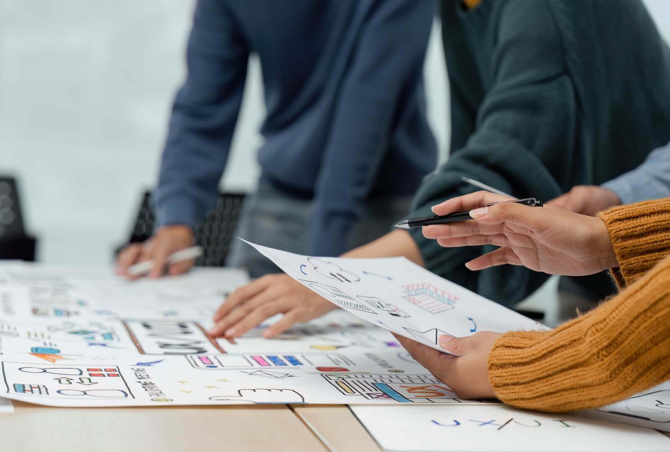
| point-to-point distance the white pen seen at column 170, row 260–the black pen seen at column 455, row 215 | 0.69 m |
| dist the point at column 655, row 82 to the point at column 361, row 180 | 0.43 m |
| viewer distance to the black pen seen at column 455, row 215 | 0.82 m |
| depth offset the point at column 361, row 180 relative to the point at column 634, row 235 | 0.58 m |
